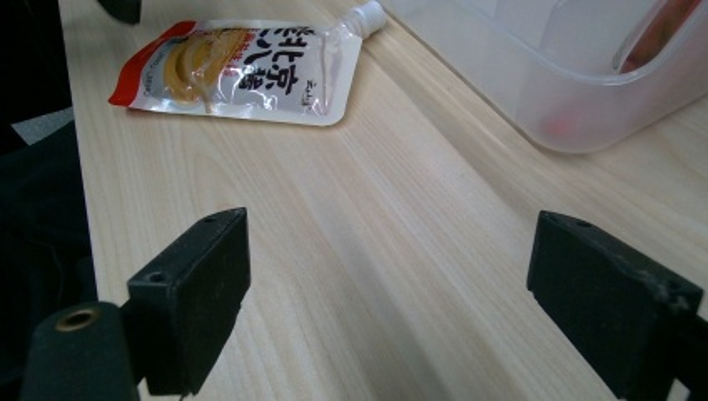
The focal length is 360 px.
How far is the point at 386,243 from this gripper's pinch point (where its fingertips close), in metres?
0.045

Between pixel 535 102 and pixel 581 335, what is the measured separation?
0.323 feet

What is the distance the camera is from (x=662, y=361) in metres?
0.062

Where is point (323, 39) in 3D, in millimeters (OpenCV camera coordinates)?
(-18, -97, 216)

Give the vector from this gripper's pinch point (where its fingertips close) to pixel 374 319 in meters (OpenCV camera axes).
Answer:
(0.000, 0.038, 0.028)

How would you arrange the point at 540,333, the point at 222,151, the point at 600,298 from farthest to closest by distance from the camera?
the point at 222,151, the point at 540,333, the point at 600,298

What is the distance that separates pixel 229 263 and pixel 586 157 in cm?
15.6

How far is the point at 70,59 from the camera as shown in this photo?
0.962 feet

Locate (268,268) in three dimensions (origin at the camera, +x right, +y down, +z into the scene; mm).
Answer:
(-38, 29, 161)

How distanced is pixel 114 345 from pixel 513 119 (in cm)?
17.0

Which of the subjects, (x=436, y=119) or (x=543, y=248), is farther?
(x=436, y=119)

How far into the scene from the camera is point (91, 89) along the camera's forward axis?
0.869ft

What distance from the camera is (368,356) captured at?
0.134m

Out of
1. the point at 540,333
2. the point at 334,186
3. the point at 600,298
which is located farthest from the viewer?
the point at 334,186

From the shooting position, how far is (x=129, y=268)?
0.175m

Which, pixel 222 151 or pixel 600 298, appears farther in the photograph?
pixel 222 151

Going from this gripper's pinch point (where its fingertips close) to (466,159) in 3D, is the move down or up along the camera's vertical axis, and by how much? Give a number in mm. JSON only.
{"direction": "up", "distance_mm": 28}

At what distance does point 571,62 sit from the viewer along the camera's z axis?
5.69 inches

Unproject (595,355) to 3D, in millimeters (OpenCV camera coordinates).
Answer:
(49, 31, 73)

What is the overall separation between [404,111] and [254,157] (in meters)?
0.085

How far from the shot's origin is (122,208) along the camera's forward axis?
0.645 feet

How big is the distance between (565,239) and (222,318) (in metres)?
0.078

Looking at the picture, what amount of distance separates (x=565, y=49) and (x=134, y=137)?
9.29 inches

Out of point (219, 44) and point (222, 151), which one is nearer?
point (222, 151)

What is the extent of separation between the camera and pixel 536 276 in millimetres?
91

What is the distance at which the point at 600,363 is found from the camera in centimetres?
7.2

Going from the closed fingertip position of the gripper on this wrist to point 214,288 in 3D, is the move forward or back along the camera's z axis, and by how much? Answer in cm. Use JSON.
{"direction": "back", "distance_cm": 3.7}
